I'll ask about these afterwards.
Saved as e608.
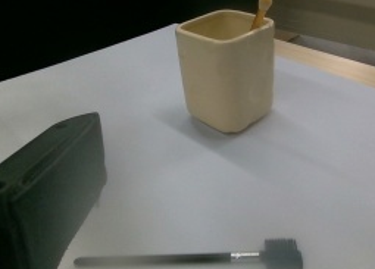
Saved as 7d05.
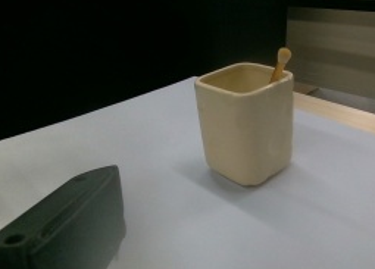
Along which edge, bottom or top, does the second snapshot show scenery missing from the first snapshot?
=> Top.
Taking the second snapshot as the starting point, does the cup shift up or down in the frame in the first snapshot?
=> Up.
